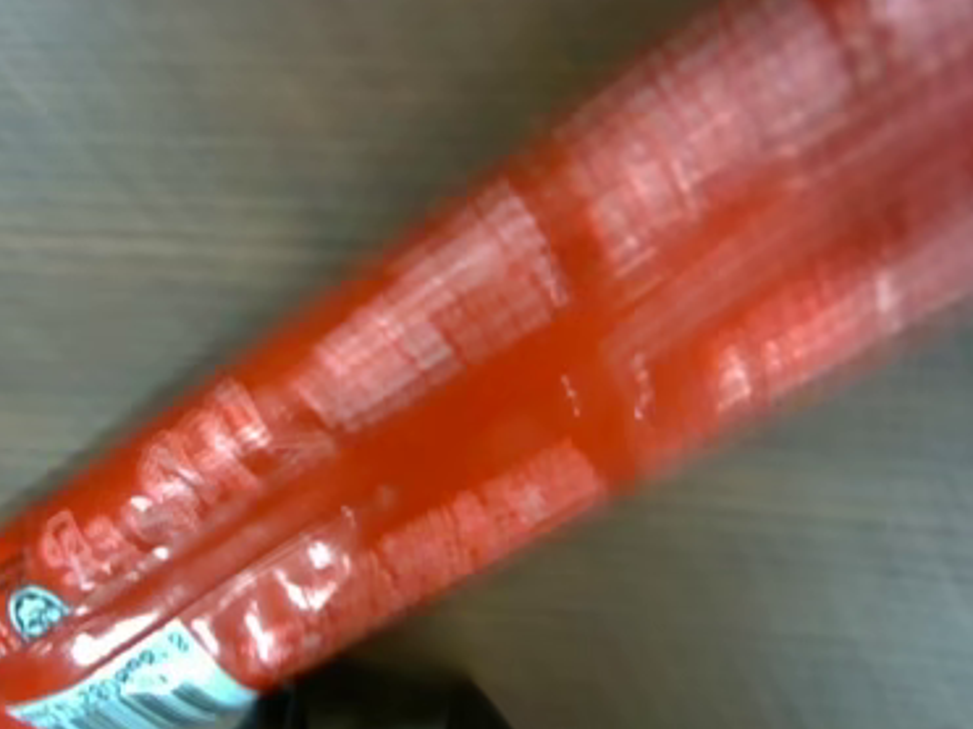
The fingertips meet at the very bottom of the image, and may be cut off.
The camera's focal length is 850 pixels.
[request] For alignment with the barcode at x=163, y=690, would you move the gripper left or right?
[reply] left
